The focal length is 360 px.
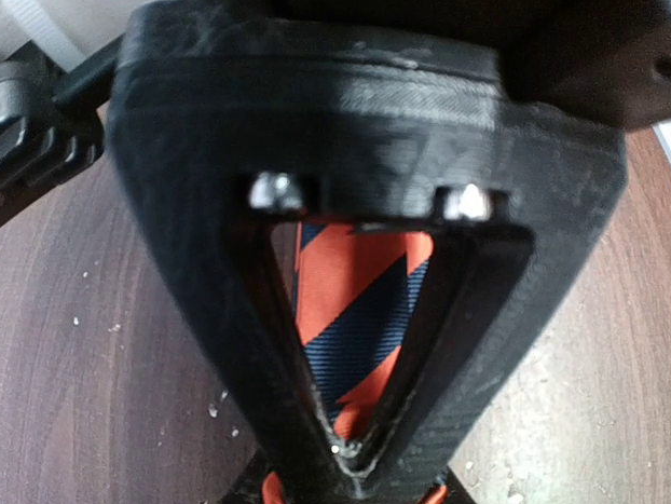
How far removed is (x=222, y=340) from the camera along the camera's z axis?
39mm

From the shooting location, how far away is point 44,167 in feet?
0.20

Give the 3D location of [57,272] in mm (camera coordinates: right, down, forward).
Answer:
(-134, 9, 141)

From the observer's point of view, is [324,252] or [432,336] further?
[324,252]

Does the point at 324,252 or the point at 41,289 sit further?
the point at 41,289

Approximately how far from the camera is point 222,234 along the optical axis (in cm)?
3.4

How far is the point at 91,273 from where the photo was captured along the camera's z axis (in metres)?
0.14

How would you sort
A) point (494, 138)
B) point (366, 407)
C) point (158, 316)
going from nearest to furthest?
point (494, 138), point (366, 407), point (158, 316)

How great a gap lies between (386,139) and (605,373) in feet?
0.38

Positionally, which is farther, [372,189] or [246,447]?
[246,447]

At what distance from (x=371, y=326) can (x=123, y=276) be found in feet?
0.34

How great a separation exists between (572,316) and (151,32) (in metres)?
0.13

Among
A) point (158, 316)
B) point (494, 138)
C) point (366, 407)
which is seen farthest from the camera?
point (158, 316)

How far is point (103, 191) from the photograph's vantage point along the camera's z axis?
0.518 feet

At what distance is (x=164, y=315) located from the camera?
0.406 feet

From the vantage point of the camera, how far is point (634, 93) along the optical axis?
25mm

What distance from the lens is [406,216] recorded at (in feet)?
0.12

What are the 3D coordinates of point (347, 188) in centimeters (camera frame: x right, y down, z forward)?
(0.1, -0.6, 3.3)

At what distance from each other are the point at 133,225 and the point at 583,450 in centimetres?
19.4

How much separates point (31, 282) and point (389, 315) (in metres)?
0.18

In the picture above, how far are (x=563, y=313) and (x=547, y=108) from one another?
9.9 centimetres

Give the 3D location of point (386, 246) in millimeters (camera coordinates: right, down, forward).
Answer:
(16, -2, 110)

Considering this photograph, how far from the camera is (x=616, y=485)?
0.250 ft
